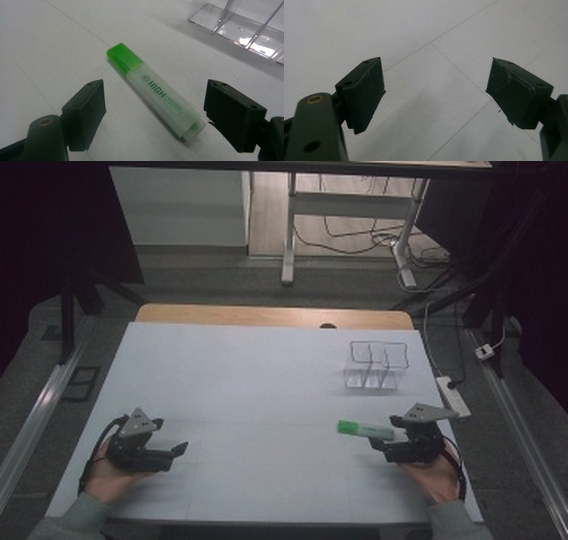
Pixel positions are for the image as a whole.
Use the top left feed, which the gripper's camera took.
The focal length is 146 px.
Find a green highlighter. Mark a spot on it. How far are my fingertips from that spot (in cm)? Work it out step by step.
Where the fingertips would meet: at (153, 88), depth ≈ 11.2 cm
Green highlighter: at (157, 96), depth ≈ 12.9 cm
Ahead = object depth - fingertip depth = 12.9 - 11.2 = 1.7 cm
Right of the fingertips ≈ 0.5 cm
Down from the fingertips ≈ 0.8 cm
Distance = √(ahead² + right² + down²) = √(1.7² + 0.5² + 0.8²) = 1.9 cm
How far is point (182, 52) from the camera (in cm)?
17.7
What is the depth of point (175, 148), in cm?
12.1
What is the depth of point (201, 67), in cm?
16.4
